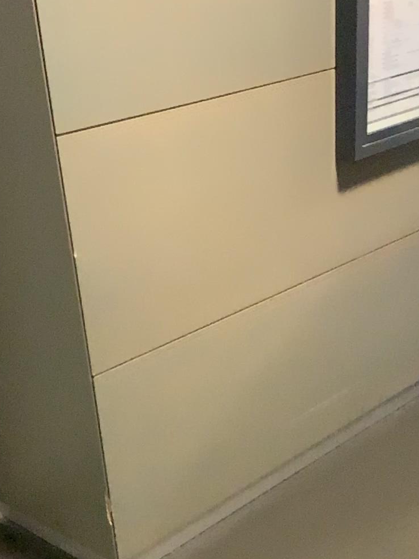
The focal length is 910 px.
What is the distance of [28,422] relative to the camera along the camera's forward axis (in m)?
2.14

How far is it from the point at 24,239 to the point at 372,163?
0.96 metres

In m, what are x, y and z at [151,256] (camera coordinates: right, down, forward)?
(-0.12, -0.05, 1.97)

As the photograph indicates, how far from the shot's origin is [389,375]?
2740 millimetres

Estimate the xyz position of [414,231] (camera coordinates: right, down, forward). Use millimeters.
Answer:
(596, -139, 2646)

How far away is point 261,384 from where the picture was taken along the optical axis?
2334mm

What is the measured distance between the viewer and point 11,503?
7.77 feet

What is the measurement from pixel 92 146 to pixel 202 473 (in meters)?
0.90

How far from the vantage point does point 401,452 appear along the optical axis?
2600mm

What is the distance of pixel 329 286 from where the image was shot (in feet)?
7.96

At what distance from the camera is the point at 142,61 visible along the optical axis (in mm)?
1838

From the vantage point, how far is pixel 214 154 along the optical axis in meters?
2.03

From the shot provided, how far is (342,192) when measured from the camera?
236cm

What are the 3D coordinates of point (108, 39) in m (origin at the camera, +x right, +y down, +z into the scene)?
(-0.19, -0.45, 1.77)
